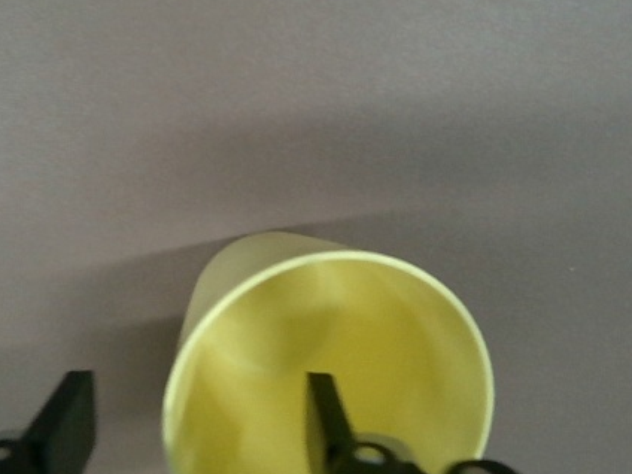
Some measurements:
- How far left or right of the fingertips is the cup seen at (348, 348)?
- right 4.9 centimetres
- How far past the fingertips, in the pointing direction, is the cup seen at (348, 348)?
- 3.6 centimetres
